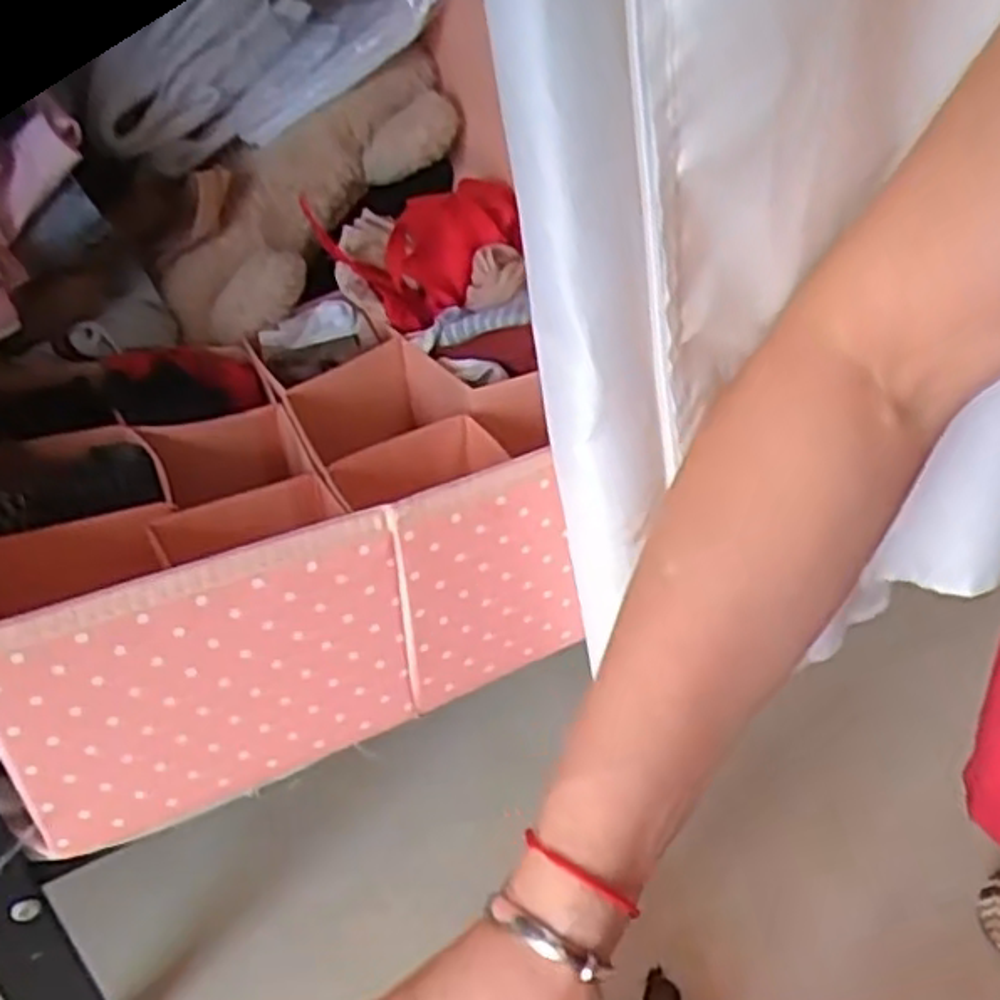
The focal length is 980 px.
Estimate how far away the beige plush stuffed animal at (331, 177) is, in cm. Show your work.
Edge pixels: (161, 295), (458, 113)
Physical size ~ 19.3 cm
Size in pixels = sqrt((458 - 161)**2 + (295 - 113)**2) = 348 px
Depth = focal length * physical size / size in pixels = 980 * 19.3 / 348 = 54.4 cm
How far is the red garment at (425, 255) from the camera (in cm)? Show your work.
Edge pixels: (313, 235), (522, 236)
Physical size ~ 10.9 cm
Size in pixels = sqrt((522 - 313)**2 + (236 - 235)**2) = 209 px
Depth = focal length * physical size / size in pixels = 980 * 10.9 / 209 = 51.1 cm
